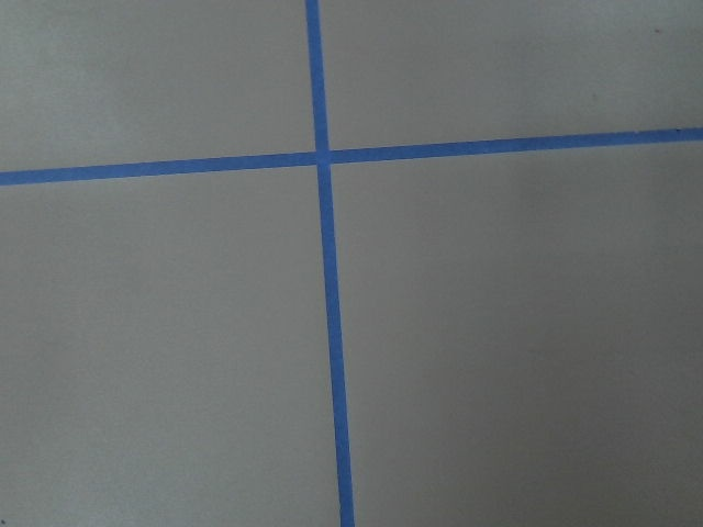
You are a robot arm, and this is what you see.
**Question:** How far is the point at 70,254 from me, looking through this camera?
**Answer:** 37.9 centimetres

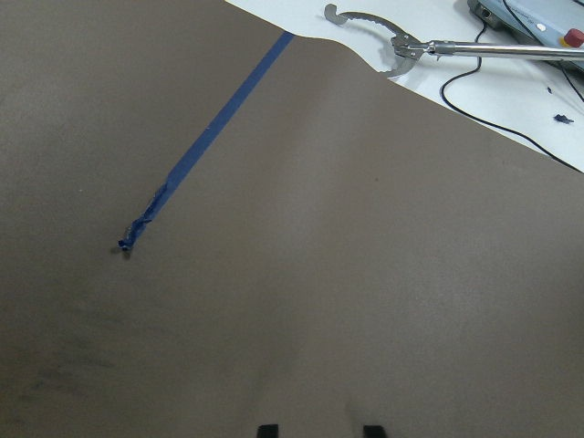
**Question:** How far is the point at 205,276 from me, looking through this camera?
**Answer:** 24.4 centimetres

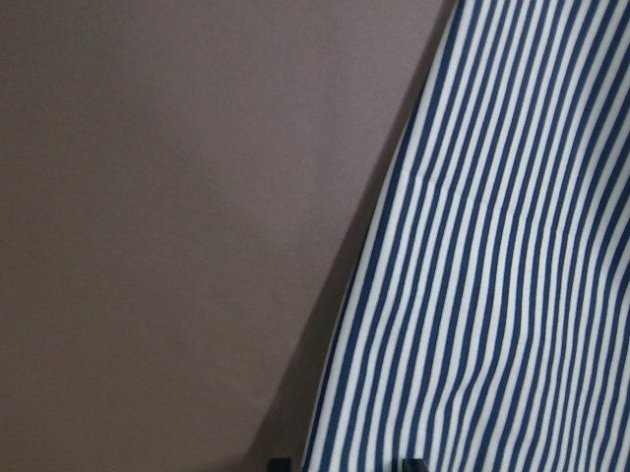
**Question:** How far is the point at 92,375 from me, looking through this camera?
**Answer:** 14.6 centimetres

